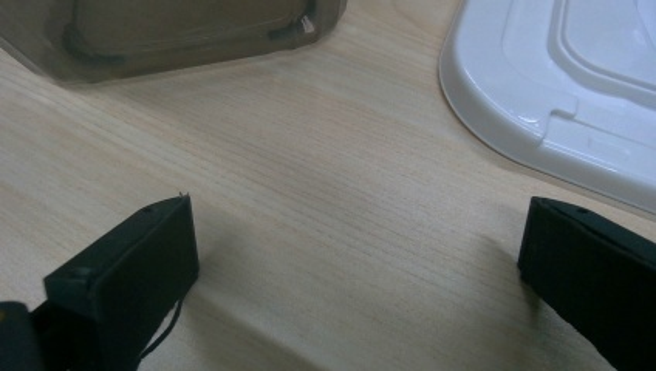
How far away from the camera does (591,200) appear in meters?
0.111

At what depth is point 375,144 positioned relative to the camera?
120 millimetres

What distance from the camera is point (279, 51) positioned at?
0.460ft

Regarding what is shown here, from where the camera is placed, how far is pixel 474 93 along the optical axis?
114 millimetres

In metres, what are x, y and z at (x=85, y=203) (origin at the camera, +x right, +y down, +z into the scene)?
(-0.078, 0.005, 0.108)

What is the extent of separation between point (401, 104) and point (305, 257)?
69 mm

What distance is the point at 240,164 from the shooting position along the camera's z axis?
0.115 meters

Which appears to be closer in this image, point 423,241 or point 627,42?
point 423,241

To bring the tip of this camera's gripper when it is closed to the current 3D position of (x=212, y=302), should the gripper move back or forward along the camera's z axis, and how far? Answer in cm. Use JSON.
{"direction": "back", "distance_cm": 1.8}

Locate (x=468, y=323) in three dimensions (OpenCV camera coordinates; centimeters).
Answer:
(3.9, 3.8, 9.3)

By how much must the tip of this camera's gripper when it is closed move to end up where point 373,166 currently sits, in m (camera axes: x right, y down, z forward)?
(0.007, -0.015, 0.003)

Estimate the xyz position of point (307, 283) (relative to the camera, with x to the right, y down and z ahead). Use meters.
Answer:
(-0.006, 0.028, 0.097)

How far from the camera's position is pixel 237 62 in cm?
13.7

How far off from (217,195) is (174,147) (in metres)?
0.026

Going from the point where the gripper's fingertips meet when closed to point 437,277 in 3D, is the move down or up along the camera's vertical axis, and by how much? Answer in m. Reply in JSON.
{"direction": "down", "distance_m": 0.019}

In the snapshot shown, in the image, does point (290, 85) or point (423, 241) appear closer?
point (423, 241)

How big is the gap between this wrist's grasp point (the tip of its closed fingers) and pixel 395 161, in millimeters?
23

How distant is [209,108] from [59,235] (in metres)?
0.063

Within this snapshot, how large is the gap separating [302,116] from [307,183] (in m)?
0.028

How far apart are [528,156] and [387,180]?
4.8 cm

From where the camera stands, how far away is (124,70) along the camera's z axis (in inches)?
5.12

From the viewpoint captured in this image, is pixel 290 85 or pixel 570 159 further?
pixel 290 85

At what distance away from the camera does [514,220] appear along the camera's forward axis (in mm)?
107

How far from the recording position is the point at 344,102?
0.420ft

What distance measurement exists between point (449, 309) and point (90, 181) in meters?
0.121
